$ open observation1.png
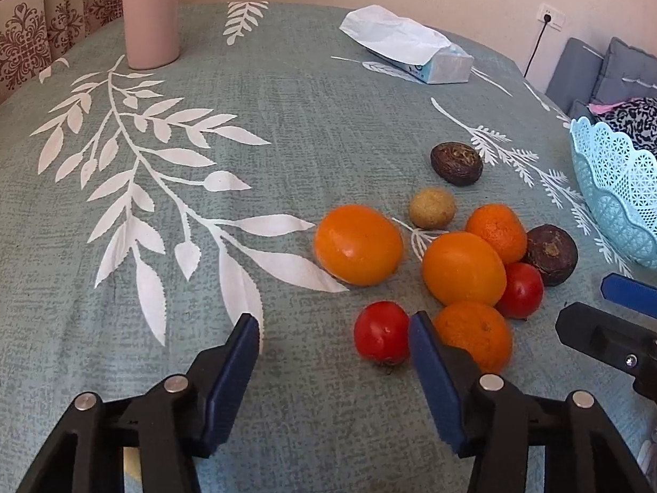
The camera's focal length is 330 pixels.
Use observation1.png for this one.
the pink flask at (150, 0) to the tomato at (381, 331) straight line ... 36.5 cm
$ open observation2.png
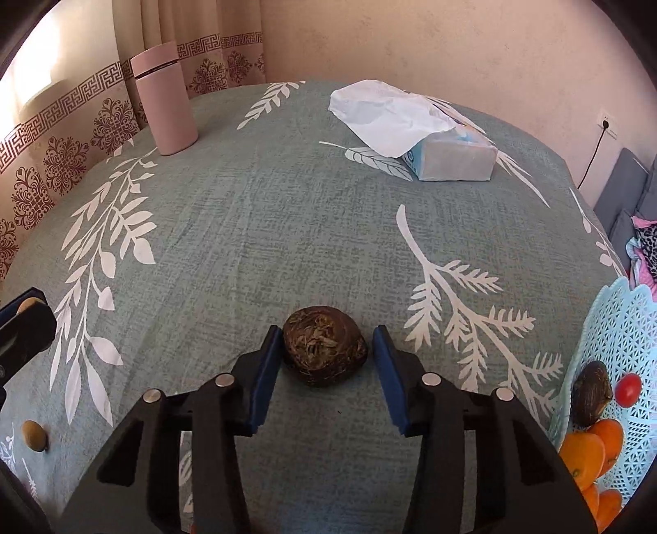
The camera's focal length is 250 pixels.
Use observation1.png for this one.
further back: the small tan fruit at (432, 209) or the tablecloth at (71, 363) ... the small tan fruit
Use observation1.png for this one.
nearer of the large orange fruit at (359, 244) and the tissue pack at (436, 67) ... the large orange fruit
